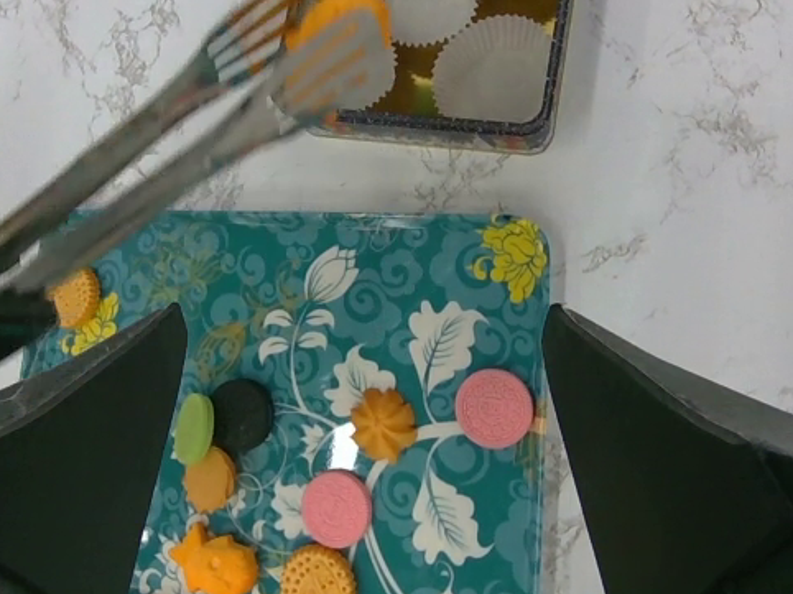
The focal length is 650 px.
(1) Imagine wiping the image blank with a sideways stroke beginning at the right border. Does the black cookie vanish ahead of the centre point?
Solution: No
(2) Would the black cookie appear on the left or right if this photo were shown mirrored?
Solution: Right
